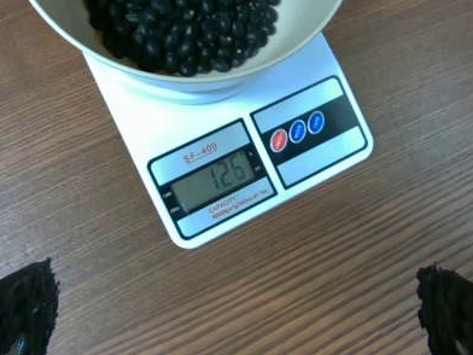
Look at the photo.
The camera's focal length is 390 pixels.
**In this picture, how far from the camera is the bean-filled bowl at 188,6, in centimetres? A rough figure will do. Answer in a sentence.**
The distance from the camera to the bean-filled bowl at 188,6 is 24 cm.

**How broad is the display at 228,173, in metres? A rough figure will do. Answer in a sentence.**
The span of the display at 228,173 from edge to edge is 0.02 m.

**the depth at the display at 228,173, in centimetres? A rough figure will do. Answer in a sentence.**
The estimated depth of the display at 228,173 from the camera is 26 cm.

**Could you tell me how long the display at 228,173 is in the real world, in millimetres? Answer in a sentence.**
The length of the display at 228,173 is about 52 mm.

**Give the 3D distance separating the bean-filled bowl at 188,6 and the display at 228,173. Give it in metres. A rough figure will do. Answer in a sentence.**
A straight line from the bean-filled bowl at 188,6 to the display at 228,173 would be 0.11 m long.

